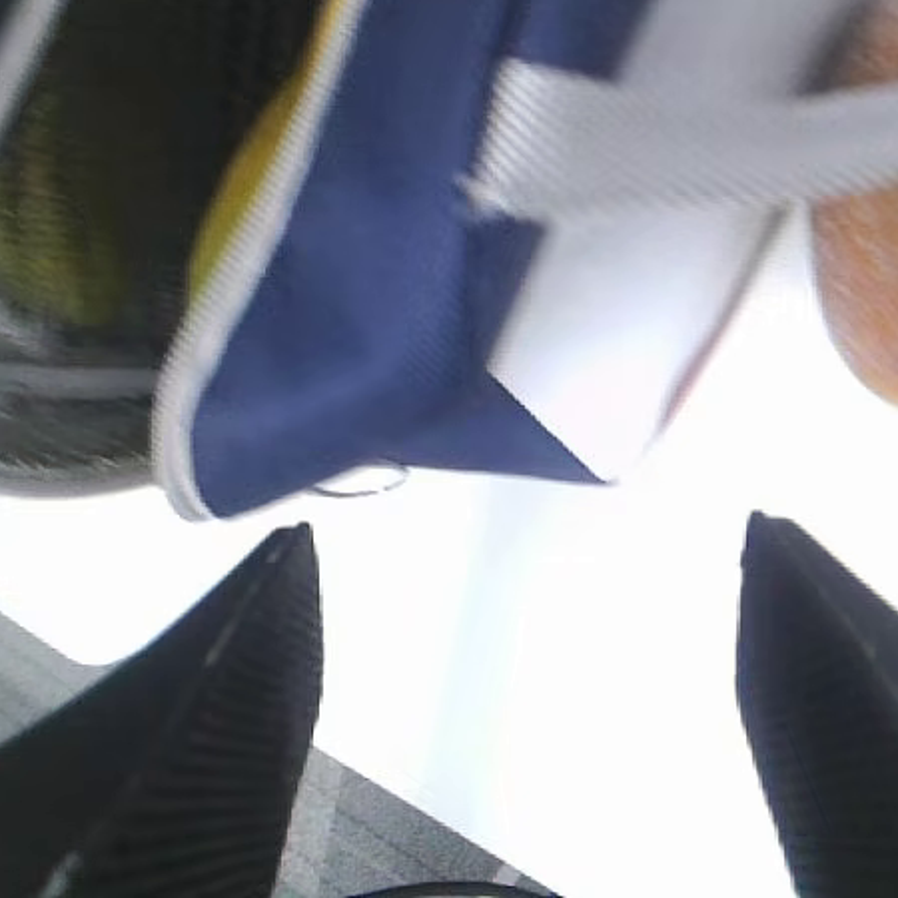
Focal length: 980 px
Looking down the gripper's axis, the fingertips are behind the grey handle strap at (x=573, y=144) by 3in.
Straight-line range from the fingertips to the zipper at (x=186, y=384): 4in.
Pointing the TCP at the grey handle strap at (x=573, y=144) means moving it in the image up.
